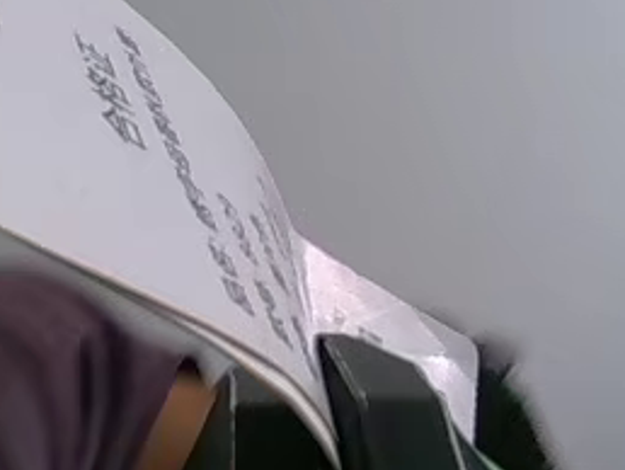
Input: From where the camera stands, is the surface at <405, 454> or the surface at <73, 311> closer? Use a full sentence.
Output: Comparing the surface at <405, 454> and the surface at <73, 311>, the smaller distance from the camera belongs to the surface at <405, 454>.
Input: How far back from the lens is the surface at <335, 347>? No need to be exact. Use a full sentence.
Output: The surface at <335, 347> has a depth from the camera of 84 mm.
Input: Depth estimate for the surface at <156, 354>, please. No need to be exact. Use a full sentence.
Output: The surface at <156, 354> is at a depth of 622 mm.
